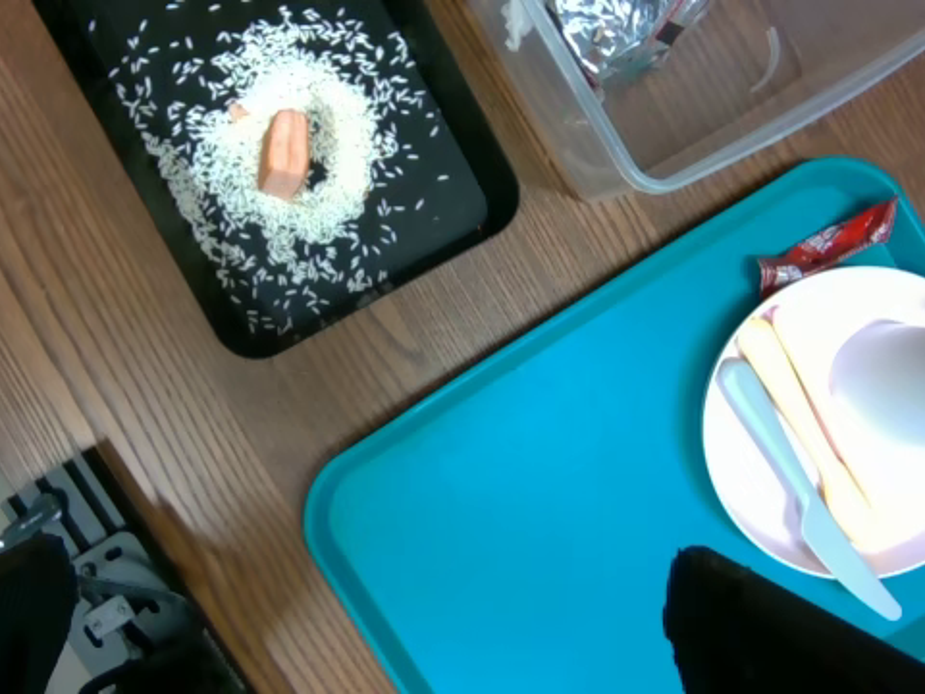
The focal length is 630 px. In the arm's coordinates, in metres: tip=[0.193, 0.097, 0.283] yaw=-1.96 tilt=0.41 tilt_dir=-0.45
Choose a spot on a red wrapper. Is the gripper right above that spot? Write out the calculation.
Red wrapper: pixel (856, 234)
Going straight down, the gripper lands at: (358, 383)
Error right in the image ≈ 0.295 m
Error up in the image ≈ 0.093 m
Image right, in the arm's axes = (cos(yaw), sin(yaw)) = (cos(-1.96), sin(-1.96)) = (-0.379, -0.925)
Image up, in the arm's axes = (-sin(yaw), cos(yaw)) = (0.925, -0.379)
Move = error right × image right + error up × image up = 0.295 × (-0.379, -0.925) + 0.093 × (0.925, -0.379) = (-0.026, -0.308) m
New position = tip + move = (0.193, 0.097) + (-0.026, -0.308) = (0.167, -0.211) m
Length of the move = √((-0.026)² + (-0.308)²) = 0.309 m
Lined up (within 0.02 m)? 0.309 ≥ 0.02, so no
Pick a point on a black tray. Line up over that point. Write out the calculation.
Black tray: pixel (467, 213)
Going straight down, the gripper lands at: (358, 383)
Error right in the image ≈ 0.064 m
Error up in the image ≈ 0.104 m
Image right, in the arm's axes = (cos(yaw), sin(yaw)) = (cos(-1.96), sin(-1.96)) = (-0.379, -0.925)
Image up, in the arm's axes = (-sin(yaw), cos(yaw)) = (0.925, -0.379)
Move = error right × image right + error up × image up = 0.064 × (-0.379, -0.925) + 0.104 × (0.925, -0.379) = (0.072, -0.099) m
New position = tip + move = (0.193, 0.097) + (0.072, -0.099) = (0.265, -0.002) m
Length of the move = √(0.072² + (-0.099)²) = 0.122 m
Lined up to begin with (within 0.02 m)? 0.122 ≥ 0.02, so no
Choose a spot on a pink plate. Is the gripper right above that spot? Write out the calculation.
Pink plate: pixel (924, 482)
Going straight down, the gripper lands at: (358, 383)
Error right in the image ≈ 0.346 m
Error up in the image ≈ -0.057 m
Image right, in the arm's axes = (cos(yaw), sin(yaw)) = (cos(-1.96), sin(-1.96)) = (-0.379, -0.925)
Image up, in the arm's axes = (-sin(yaw), cos(yaw)) = (0.925, -0.379)
Move = error right × image right + error up × image up = 0.346 × (-0.379, -0.925) + (-0.057) × (0.925, -0.379) = (-0.184, -0.298) m
New position = tip + move = (0.193, 0.097) + (-0.184, -0.298) = (0.009, -0.201) m
Length of the move = √((-0.184)² + (-0.298)²) = 0.350 m
Lined up (within 0.02 m)? 0.350 ≥ 0.02, so no
